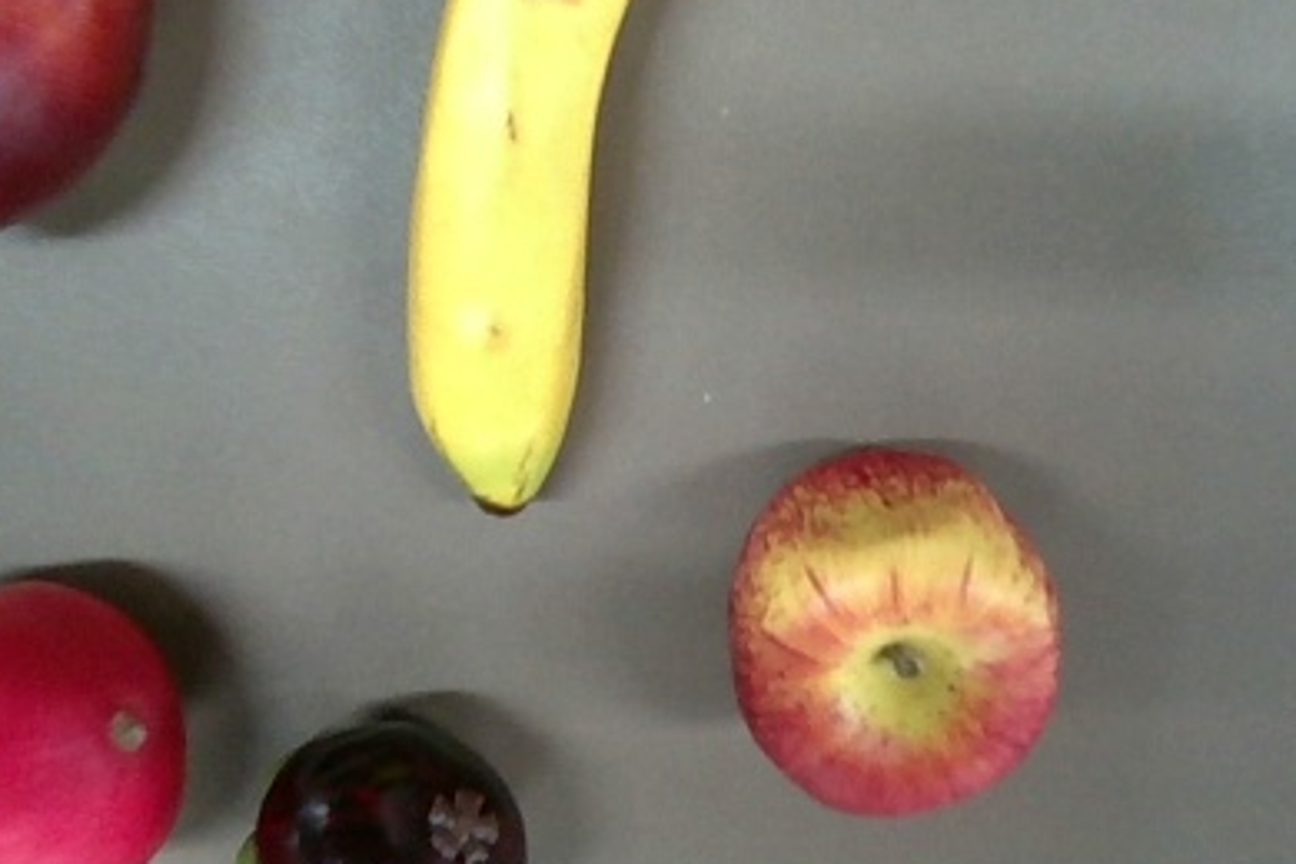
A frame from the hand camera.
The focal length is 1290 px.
Reading the image line by line, starting at the top like a page of text, which of the apple or the dark cherry-like fruit at pixel (390, 852) comes earlier? -> the apple
If I add a logo on one half, which half makes it overlap the apple, left or right? -> right
Suppose the image is mirrored top-to-bottom; is the apple then positioned higher in it than the dark cherry-like fruit at pixel (390, 852)? -> no
If the apple were nudged away from the picture's centre line, which way would it travel, right or left? -> right
